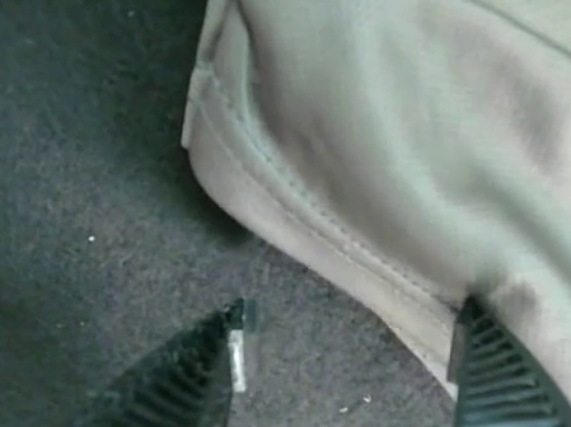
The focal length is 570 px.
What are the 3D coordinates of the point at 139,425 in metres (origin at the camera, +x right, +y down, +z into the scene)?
(-0.027, 0.039, 0.106)

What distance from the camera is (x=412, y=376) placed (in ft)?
0.492

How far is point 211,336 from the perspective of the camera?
0.133 m

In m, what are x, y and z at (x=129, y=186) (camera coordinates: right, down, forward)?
(-0.036, -0.006, 0.132)

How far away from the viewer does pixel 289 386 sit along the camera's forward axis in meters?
0.152

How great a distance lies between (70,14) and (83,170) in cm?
3.3

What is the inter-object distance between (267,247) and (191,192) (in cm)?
2.2

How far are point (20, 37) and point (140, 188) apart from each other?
39mm

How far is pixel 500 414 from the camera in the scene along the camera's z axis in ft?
0.340

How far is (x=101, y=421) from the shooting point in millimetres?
104

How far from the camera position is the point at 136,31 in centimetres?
12.0

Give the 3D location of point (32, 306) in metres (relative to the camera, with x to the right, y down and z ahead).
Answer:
(-0.063, 0.023, 0.145)

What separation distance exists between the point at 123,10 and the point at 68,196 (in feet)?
0.143

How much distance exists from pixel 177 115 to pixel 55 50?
0.027 metres

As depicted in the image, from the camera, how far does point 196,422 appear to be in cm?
11.0

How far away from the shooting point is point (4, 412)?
15.7cm

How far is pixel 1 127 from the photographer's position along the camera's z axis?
12.8 cm
